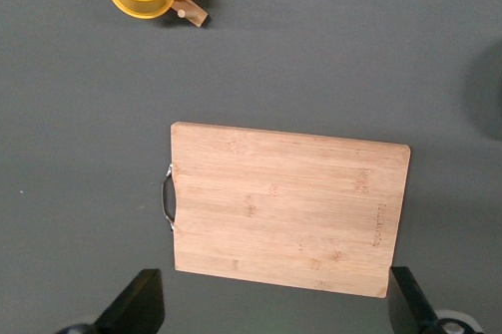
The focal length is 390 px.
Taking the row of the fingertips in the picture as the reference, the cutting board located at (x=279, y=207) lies above it.
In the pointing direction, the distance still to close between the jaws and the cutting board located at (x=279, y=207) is 0.390 m.
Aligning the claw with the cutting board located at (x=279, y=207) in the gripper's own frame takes 0.021 m left and 0.060 m down.
